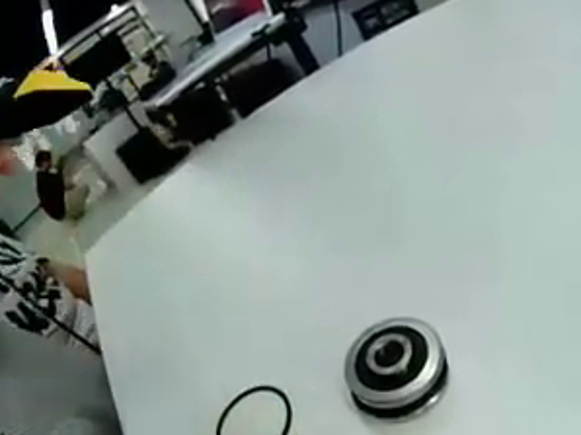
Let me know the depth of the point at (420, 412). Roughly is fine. 0.14 m
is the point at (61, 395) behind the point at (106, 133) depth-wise no
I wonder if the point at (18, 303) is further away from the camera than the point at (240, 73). no
